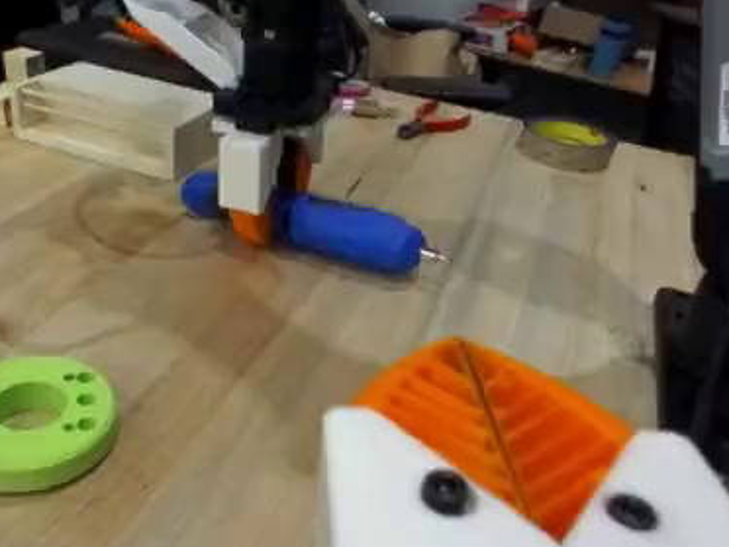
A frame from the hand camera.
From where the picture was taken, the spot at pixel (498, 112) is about 1.328 m away.
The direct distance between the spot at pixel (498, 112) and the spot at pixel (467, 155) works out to 0.549 m.
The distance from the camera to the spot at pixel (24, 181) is 0.609 m.
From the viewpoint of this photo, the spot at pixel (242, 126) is 0.500 m away.
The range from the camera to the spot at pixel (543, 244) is 0.652 m.
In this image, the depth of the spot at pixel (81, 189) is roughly 0.614 m.
